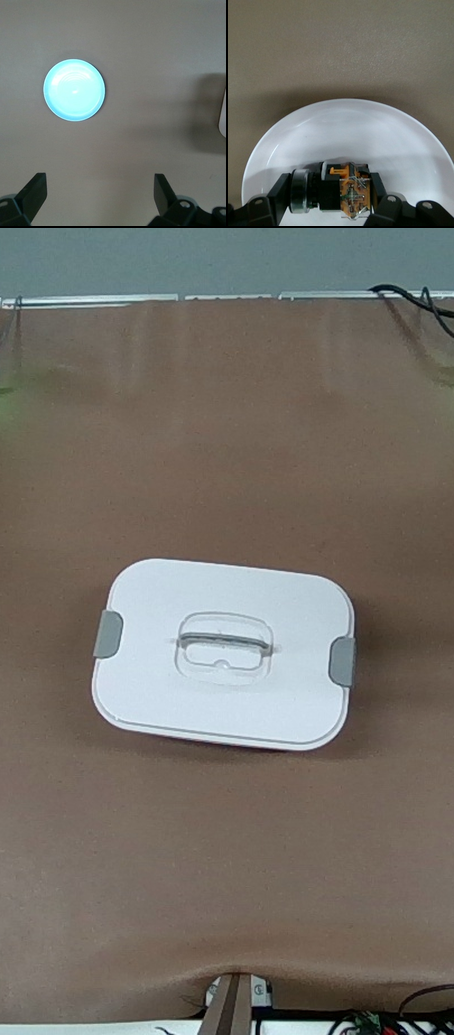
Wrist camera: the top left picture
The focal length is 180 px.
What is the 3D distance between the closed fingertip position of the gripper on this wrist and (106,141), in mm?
427

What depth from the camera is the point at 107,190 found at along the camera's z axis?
61.3 centimetres

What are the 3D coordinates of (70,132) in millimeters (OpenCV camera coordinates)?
(-136, 61, 585)

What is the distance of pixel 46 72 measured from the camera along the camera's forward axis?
55.9 cm

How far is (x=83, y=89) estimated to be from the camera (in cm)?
55.9

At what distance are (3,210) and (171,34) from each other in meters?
0.577

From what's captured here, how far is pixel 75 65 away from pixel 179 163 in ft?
1.493

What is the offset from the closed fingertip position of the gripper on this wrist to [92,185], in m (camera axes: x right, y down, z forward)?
(-0.056, 0.180, 0.447)

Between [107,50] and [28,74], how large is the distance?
0.841ft

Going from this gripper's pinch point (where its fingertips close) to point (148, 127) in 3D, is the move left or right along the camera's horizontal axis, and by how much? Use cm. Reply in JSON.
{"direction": "right", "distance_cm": 12.4}

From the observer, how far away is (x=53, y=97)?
563 mm

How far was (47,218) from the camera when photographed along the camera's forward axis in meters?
0.630

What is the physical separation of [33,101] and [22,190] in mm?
497

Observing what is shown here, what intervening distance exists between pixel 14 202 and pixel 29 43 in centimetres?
54.5

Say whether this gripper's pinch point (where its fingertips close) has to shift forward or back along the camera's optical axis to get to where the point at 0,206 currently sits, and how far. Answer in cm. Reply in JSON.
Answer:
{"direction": "back", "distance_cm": 6.1}

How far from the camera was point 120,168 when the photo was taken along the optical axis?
60.2 cm

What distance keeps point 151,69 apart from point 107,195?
0.439m

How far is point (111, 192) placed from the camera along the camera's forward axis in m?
0.614

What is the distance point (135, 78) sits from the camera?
561 millimetres

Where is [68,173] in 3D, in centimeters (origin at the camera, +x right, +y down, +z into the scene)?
(-14.9, 20.2, 60.5)

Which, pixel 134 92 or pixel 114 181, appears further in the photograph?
pixel 114 181

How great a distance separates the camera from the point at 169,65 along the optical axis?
555 mm

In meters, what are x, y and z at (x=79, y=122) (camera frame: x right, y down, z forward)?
(-0.107, 0.031, 0.580)

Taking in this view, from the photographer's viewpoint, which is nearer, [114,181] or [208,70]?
[208,70]

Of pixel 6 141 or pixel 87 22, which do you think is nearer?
pixel 87 22
